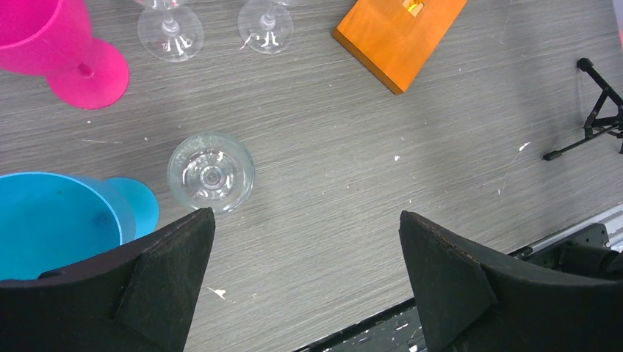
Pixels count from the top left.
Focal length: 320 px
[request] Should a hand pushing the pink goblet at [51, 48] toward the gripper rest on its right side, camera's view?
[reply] No
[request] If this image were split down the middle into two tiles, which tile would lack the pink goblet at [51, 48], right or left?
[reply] Right
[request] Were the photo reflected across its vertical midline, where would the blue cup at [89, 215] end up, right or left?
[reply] Right
